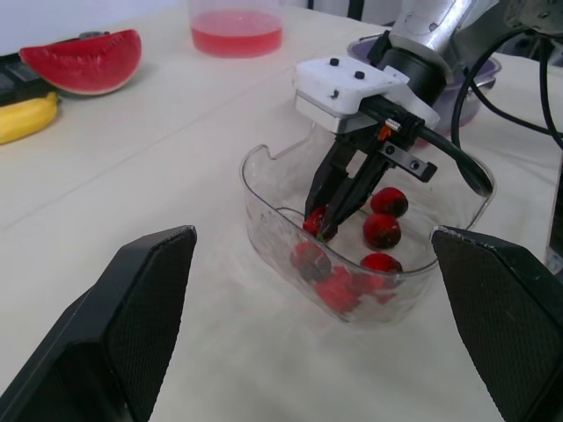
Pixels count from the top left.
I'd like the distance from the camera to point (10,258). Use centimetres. 26.0 centimetres
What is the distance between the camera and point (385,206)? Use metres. 0.294 metres
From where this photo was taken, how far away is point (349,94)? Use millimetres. 180 millimetres
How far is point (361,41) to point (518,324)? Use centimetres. 44.2 centimetres
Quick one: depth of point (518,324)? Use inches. 2.5 inches
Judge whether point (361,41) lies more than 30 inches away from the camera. No
